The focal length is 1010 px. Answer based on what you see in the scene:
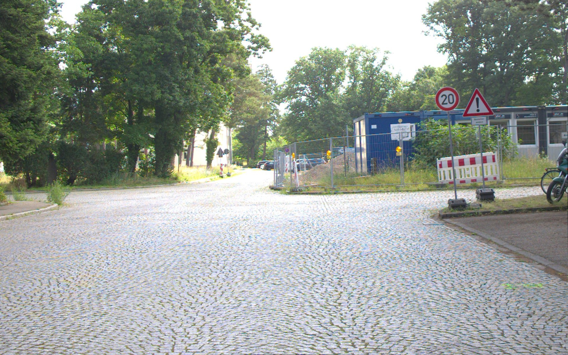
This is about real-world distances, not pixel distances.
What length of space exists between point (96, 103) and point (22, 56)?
34.0 metres

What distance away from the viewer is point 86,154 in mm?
71233

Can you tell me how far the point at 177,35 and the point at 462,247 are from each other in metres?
54.8

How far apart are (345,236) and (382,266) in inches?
187

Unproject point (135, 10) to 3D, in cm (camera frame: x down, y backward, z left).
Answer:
(-1109, -6915, 1002)

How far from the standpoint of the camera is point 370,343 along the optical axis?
818 centimetres

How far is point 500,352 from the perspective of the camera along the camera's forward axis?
25.6ft

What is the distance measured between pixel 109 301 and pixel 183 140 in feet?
218

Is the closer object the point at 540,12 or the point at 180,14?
the point at 540,12

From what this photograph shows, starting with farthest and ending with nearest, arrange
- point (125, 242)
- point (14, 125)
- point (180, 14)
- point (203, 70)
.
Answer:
point (203, 70)
point (180, 14)
point (14, 125)
point (125, 242)

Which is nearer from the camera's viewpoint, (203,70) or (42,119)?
(42,119)

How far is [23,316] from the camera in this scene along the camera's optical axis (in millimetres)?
9803

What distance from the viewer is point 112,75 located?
72513 millimetres

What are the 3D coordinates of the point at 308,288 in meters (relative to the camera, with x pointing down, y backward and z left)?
(1.31, -11.69, -0.30)

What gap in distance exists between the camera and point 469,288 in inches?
460

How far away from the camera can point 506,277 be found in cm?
1274

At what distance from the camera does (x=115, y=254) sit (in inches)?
629

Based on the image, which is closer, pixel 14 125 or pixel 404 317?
pixel 404 317

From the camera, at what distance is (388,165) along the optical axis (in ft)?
138

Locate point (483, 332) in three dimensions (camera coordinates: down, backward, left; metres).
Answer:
(1.36, -8.78, -1.75)

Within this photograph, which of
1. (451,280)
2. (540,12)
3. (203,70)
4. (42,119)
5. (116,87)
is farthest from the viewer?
(203,70)

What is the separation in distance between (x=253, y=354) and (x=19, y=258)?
9118mm

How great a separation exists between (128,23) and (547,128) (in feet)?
122
